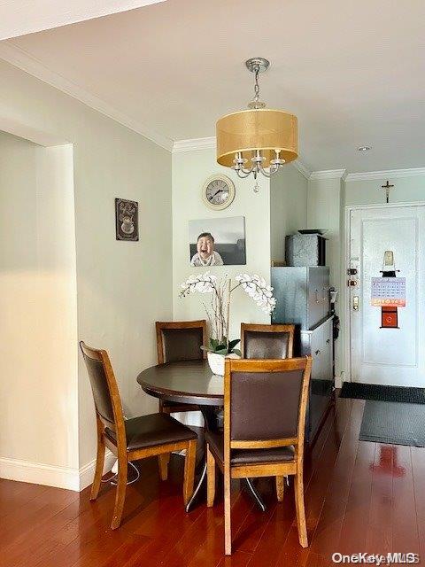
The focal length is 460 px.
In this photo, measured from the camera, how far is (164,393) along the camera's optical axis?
8.39 ft

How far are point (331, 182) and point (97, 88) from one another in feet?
10.2

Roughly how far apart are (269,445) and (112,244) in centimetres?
173

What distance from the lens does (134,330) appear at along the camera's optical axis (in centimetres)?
348

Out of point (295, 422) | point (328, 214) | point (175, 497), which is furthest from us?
point (328, 214)

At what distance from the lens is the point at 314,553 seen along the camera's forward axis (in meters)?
2.21

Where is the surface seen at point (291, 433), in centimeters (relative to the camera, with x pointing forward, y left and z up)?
(230, -39, -74)

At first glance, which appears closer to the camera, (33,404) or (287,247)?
(33,404)

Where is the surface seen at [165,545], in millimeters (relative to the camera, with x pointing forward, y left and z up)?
(2299, 235, -1296)

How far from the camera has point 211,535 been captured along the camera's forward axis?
238cm

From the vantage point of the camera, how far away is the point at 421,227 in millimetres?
5125

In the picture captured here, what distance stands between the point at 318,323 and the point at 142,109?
89.7 inches

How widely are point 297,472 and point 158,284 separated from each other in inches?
78.3

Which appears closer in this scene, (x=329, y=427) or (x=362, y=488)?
(x=362, y=488)

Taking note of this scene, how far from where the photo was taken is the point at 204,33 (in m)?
2.16

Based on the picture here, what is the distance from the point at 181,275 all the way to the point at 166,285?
0.17 metres

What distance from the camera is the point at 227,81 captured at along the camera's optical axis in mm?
2680

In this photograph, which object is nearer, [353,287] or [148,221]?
[148,221]

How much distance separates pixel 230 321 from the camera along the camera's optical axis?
3.90m

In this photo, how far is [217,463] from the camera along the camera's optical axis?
8.21 feet

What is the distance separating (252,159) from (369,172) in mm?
3344

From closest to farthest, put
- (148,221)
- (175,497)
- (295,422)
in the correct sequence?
(295,422), (175,497), (148,221)

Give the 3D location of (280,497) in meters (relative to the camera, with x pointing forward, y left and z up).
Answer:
(2.72, -0.40, -1.25)
